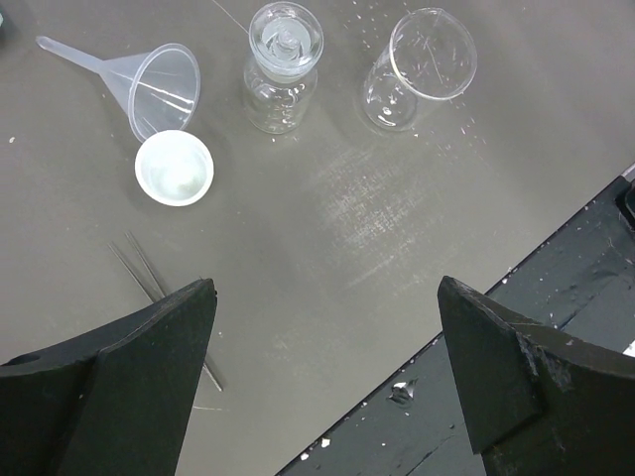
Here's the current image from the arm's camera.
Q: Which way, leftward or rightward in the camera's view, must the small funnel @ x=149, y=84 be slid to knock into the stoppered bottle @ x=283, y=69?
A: rightward
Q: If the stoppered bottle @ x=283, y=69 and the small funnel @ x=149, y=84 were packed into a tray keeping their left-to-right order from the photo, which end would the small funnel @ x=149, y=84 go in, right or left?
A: left
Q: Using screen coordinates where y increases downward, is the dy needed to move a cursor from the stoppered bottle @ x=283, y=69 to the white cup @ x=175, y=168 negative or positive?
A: positive
